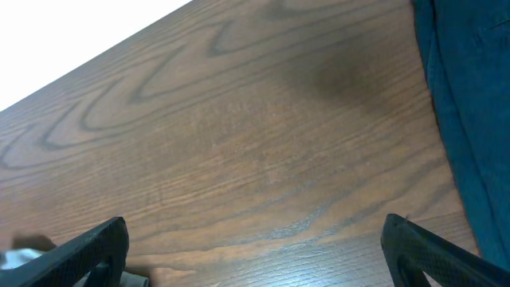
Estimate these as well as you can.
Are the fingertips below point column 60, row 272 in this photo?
No.
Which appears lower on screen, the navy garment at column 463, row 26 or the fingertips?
The fingertips.
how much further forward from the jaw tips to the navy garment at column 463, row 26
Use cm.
18.5 cm.
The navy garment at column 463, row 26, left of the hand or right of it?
Right.
